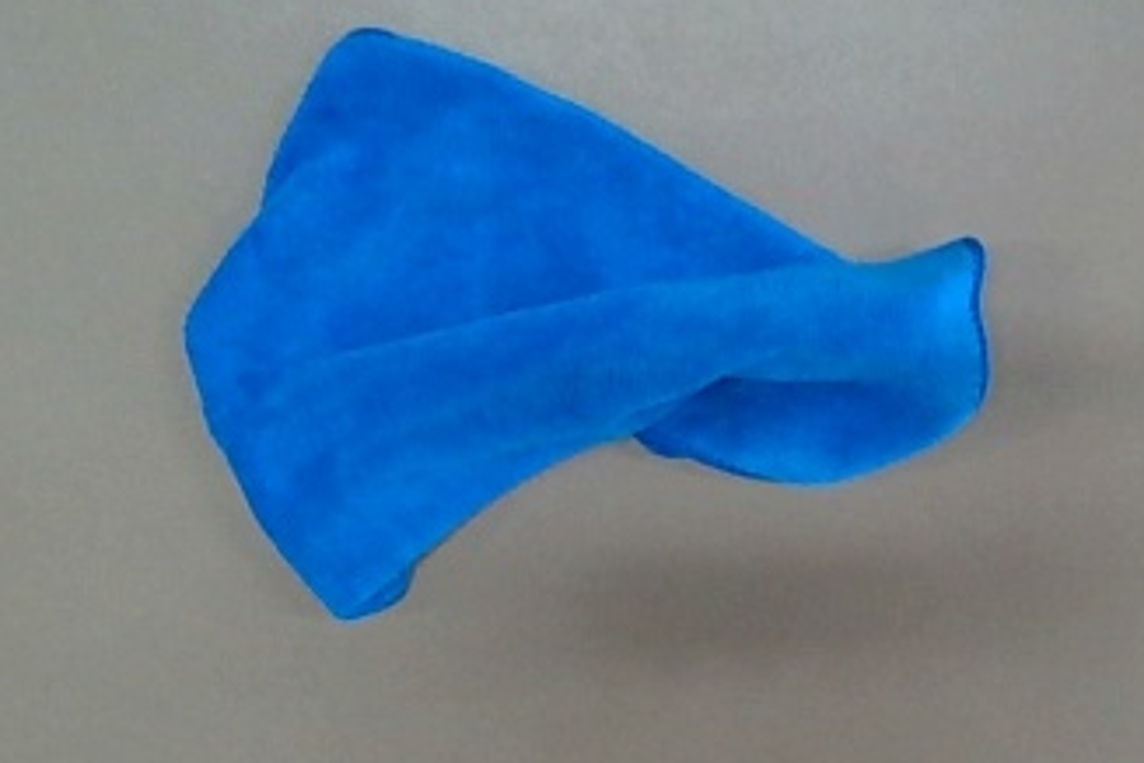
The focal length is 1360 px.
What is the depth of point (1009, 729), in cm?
54.2
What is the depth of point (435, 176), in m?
0.491
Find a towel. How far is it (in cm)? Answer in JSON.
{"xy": [474, 288], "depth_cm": 50.5}
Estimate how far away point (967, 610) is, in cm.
53.4
